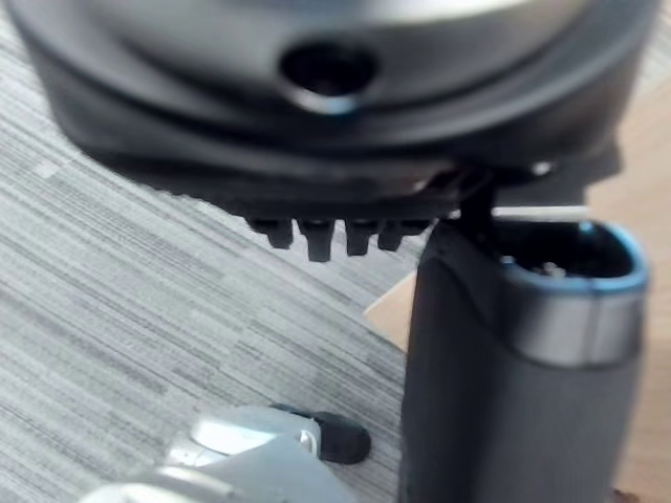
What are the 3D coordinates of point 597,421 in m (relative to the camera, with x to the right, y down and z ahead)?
(0.034, 0.020, 0.043)

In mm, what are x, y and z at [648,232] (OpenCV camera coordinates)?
(175, -24, 181)

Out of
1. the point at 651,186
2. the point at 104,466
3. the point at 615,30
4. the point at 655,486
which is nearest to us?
the point at 615,30

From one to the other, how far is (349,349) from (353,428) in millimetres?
134

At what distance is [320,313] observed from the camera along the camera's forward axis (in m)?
0.612

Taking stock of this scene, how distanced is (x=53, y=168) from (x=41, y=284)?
0.231 metres

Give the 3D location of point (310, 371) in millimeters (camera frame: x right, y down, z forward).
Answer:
(-71, 182, 571)

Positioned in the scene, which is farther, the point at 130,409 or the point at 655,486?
the point at 130,409

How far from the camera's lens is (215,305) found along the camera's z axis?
57.0cm

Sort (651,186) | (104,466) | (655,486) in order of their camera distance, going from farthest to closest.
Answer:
(104,466), (655,486), (651,186)

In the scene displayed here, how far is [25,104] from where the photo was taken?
604 mm

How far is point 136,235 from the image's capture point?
577mm

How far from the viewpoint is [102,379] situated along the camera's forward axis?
1.602ft

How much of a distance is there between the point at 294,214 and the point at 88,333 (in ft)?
2.017

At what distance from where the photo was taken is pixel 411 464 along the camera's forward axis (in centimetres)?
7.0

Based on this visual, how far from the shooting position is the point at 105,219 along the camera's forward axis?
1.876 feet

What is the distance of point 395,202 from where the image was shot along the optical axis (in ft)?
0.177

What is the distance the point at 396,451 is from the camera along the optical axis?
559 mm

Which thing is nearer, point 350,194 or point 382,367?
point 350,194

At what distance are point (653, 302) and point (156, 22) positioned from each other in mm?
290

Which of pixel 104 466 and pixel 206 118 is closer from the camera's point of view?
pixel 206 118

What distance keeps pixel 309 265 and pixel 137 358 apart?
0.332 metres

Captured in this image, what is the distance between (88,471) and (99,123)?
24.20 inches
